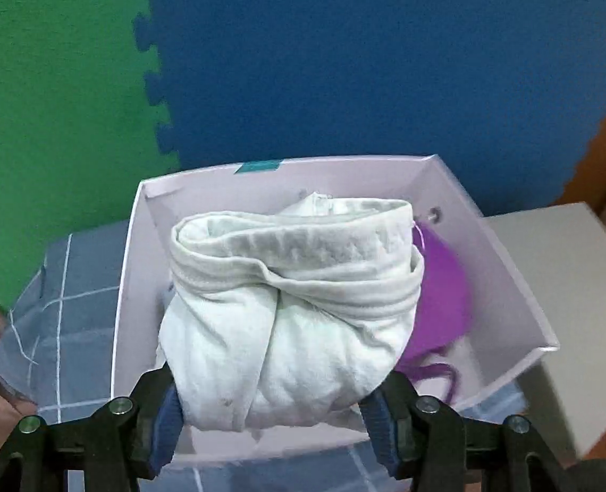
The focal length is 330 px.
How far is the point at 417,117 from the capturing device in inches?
17.90

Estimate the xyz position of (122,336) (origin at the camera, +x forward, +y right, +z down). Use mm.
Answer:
(167, -106, 53)

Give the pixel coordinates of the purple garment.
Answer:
[442,301]

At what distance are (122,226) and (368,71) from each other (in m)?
0.376

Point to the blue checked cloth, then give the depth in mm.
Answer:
(65, 317), 278 mm

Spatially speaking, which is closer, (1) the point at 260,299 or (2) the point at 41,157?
(1) the point at 260,299

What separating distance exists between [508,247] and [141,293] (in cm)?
50.5

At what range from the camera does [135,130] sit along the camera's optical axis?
36.3 cm

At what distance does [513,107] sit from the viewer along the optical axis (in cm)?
46.9

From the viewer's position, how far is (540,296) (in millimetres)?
389

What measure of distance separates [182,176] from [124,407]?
0.230 meters

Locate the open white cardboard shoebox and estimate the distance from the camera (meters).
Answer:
(128, 301), 0.189 meters

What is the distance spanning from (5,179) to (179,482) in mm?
460

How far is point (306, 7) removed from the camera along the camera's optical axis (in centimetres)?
29.5

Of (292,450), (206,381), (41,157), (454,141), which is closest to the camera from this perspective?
(206,381)

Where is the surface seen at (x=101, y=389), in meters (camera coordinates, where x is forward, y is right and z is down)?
(0.237, -0.182, 0.132)

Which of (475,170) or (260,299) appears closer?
(260,299)

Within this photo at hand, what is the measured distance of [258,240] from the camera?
8.5 centimetres

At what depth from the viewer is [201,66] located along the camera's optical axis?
1.069 feet

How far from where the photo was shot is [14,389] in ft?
1.182
